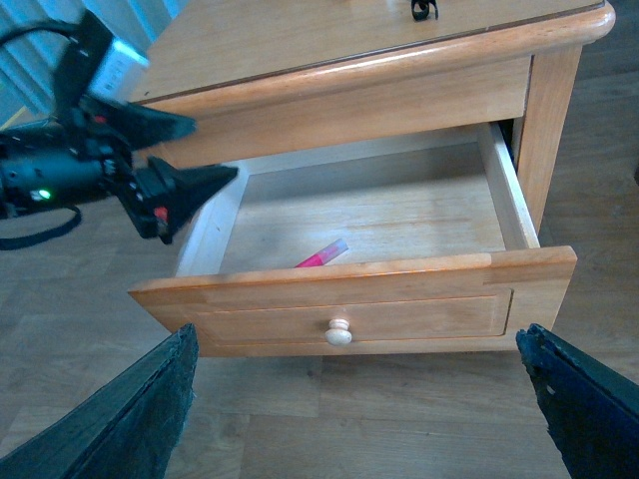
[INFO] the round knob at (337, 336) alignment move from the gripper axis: right by 0.7 cm, down by 17.3 cm
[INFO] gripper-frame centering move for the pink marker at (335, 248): right by 0.9 cm, down by 16.7 cm
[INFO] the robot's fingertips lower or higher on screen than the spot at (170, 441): higher
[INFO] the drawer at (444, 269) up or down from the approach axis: down
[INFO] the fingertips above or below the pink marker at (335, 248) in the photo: below
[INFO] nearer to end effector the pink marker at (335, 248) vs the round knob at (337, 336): the round knob
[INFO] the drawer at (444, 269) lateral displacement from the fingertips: right by 8.2 cm
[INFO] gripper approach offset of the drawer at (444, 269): 16.6 cm
